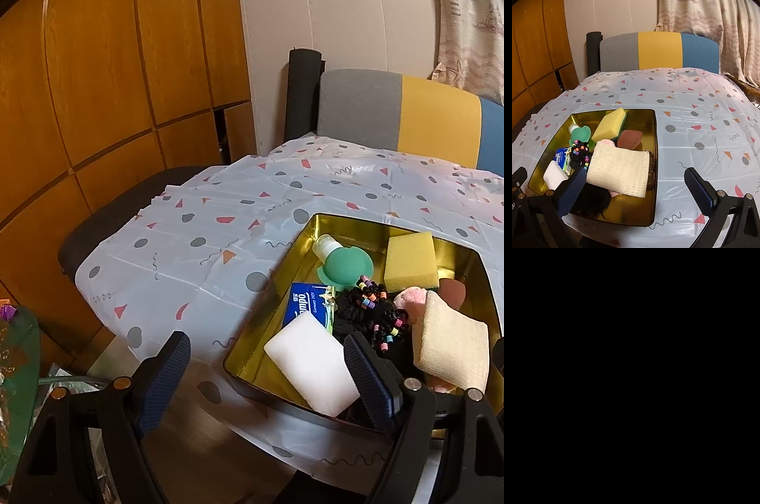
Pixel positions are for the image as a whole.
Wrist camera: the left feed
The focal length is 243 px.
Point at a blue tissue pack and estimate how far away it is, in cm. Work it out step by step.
Pixel: (305, 303)
Endpoints: (287, 304), (333, 306)
Span in the image = √((333 − 287)² + (306 − 304)²) = 46 px
True span ≈ 5.2 cm
Depth = focal length × true span / span in the image = 243 × 5.2 / 46 = 27.5 cm
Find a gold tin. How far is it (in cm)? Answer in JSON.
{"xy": [313, 228], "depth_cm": 36.9}
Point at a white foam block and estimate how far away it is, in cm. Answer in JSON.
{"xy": [311, 370], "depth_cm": 19.7}
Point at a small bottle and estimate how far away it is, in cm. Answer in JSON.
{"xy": [326, 246], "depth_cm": 31.6}
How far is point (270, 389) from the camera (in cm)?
22.2
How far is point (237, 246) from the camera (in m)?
0.391
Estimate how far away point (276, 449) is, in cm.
20.1
